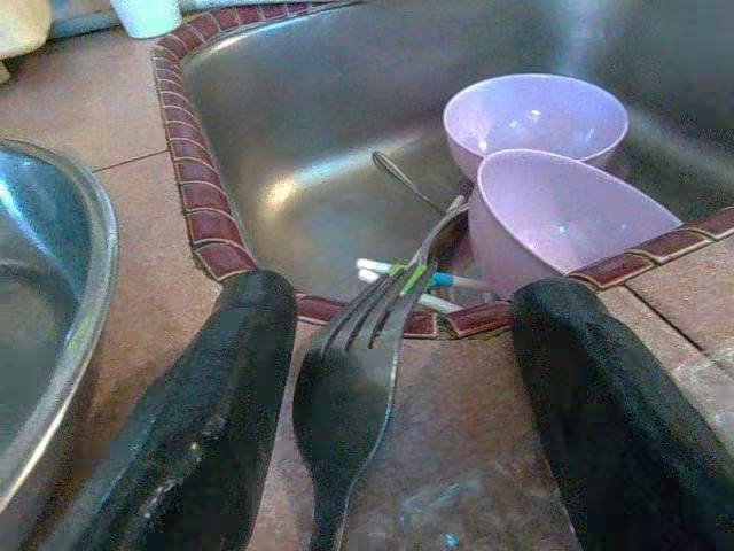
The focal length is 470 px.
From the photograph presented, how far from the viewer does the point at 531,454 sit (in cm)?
9.4

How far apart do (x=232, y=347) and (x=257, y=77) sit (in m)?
0.319

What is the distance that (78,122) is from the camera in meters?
0.226

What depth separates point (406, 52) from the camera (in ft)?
1.268

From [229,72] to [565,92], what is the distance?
280 millimetres

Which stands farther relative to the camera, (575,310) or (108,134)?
(108,134)

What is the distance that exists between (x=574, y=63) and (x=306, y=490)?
479 mm

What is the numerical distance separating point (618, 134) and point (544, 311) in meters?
0.328

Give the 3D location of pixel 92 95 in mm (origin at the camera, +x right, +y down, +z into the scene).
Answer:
(-150, -99, 247)

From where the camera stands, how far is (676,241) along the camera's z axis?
5.22 inches

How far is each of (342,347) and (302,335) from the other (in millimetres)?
18

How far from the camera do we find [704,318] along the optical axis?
0.113 meters

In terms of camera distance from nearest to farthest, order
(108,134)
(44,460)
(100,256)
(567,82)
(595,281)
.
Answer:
(44,460) → (100,256) → (595,281) → (108,134) → (567,82)

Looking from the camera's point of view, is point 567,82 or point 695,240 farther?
point 567,82

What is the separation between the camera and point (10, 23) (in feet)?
0.757

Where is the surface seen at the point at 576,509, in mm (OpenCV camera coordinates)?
(34, 38, 76)

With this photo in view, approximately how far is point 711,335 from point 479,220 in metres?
0.145

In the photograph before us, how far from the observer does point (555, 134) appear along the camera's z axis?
1.255 feet

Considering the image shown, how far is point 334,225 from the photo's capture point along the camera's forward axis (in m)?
0.365

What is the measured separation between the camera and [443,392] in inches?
4.14

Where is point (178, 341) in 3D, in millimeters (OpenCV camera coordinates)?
(-51, 17, 123)

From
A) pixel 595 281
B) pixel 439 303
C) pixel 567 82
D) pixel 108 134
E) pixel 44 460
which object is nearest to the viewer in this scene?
pixel 44 460

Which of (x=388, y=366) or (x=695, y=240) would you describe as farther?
(x=695, y=240)
